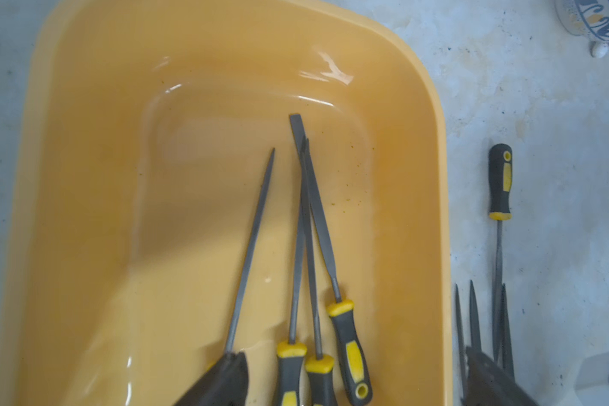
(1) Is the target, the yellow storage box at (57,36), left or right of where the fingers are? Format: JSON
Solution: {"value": "left"}
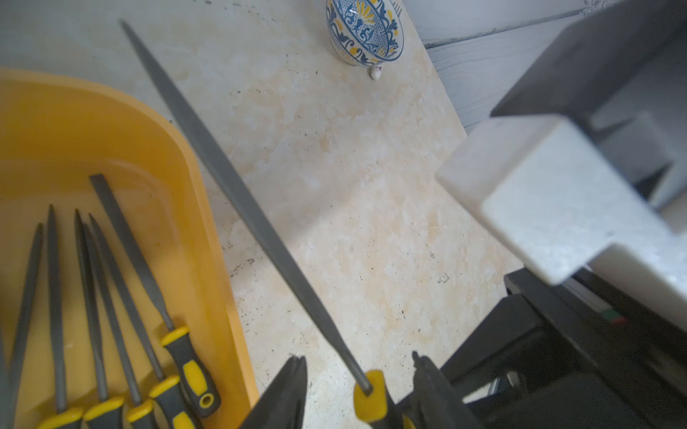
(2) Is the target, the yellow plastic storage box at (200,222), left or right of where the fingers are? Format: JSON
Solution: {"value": "left"}
